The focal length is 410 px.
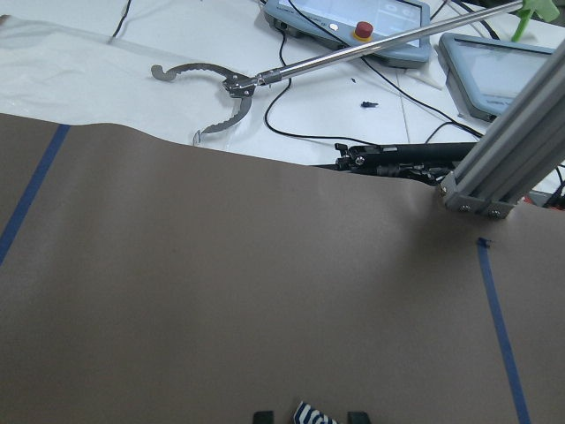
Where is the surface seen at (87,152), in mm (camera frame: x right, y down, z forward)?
(-172, -55, 363)

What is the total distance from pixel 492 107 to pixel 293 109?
33.4cm

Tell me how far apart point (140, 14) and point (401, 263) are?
583 mm

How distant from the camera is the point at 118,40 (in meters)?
0.617

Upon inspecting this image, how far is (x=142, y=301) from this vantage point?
0.298 metres

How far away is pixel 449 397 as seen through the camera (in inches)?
12.00

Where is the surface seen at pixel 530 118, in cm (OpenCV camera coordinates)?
(19.7, -7.6, 32.6)

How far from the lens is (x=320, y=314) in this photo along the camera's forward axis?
0.321 meters

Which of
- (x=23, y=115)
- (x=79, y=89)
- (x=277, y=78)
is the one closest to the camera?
(x=23, y=115)

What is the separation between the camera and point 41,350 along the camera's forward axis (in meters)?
0.267

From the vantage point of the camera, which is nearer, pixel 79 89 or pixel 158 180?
pixel 158 180

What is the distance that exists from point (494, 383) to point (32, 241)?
1.212 feet

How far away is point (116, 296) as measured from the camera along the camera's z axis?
0.297 m

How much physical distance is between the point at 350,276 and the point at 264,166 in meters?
0.134

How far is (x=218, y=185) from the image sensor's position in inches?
14.65

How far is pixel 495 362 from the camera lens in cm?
32.9

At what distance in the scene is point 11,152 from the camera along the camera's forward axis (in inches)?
13.64

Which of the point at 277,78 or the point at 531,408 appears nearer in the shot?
the point at 531,408

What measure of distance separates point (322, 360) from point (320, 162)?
317 millimetres

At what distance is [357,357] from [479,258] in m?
0.165

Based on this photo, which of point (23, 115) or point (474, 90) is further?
point (474, 90)

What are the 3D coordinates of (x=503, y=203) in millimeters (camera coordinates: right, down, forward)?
(217, -11, 404)

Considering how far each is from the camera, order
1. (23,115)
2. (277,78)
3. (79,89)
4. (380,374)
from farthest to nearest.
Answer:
(277,78), (79,89), (23,115), (380,374)
